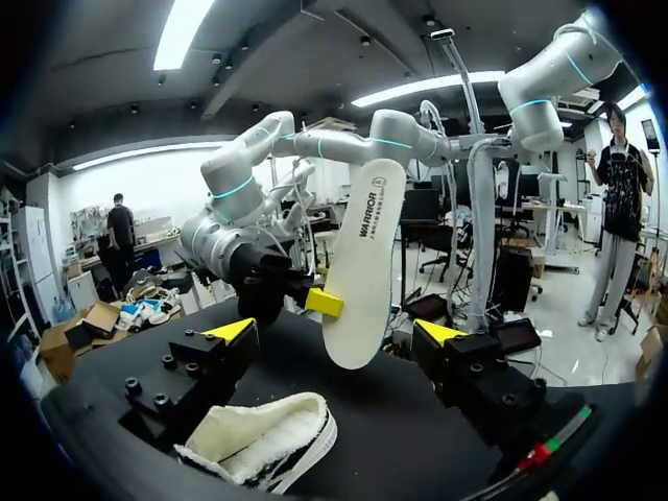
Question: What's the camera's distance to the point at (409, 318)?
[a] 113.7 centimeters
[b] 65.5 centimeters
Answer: [a] 113.7 centimeters

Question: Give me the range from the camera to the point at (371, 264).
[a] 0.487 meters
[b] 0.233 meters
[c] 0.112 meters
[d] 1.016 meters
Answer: [b] 0.233 meters

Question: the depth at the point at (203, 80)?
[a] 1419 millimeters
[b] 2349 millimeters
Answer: [b] 2349 millimeters

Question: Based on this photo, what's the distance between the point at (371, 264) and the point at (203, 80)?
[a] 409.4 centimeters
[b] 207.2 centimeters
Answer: [a] 409.4 centimeters

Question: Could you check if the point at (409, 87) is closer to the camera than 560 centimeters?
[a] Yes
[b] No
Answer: [a] Yes

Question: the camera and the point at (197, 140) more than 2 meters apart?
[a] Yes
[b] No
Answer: [a] Yes

